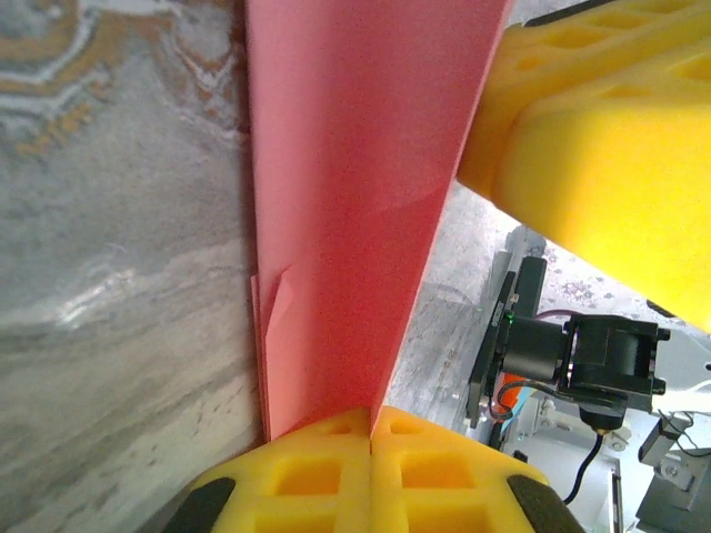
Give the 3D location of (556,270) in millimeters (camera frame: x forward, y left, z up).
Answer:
(713, -320, -5)

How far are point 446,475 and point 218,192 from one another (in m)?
0.06

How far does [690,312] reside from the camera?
0.06 m

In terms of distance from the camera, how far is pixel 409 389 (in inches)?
6.94

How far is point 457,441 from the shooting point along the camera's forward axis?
7.4 cm

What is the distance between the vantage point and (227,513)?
0.183ft

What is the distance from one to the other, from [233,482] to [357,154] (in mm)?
51

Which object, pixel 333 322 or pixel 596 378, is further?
pixel 596 378

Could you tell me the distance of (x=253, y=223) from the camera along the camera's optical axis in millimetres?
66

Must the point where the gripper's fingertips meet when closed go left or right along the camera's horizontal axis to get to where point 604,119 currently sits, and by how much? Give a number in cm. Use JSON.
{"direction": "right", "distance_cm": 2.8}

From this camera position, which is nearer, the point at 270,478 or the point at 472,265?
the point at 270,478

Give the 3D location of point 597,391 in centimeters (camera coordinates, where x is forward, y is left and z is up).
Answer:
(39.6, -21.6, -11.4)

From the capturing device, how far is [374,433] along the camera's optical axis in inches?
3.03

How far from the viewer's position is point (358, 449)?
0.235 ft

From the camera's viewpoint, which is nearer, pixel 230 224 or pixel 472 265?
pixel 230 224

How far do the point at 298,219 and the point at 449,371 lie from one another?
0.21 m

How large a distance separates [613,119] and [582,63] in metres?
0.02

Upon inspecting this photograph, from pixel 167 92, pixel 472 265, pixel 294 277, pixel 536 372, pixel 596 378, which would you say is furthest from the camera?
pixel 536 372

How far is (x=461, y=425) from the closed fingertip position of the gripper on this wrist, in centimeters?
31.7

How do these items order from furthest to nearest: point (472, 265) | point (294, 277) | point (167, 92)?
point (472, 265)
point (294, 277)
point (167, 92)

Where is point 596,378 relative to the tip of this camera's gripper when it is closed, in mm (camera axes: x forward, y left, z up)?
(295, -210, -65)

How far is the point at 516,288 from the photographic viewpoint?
0.62 metres

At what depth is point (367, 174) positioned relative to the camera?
6.3 cm

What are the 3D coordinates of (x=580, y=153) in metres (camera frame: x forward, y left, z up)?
(0.055, -0.028, 0.014)

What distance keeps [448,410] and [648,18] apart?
0.826ft

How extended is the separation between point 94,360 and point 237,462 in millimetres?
32

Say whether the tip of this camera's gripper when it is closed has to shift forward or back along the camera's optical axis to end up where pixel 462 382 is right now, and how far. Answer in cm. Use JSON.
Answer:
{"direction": "forward", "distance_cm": 23.5}
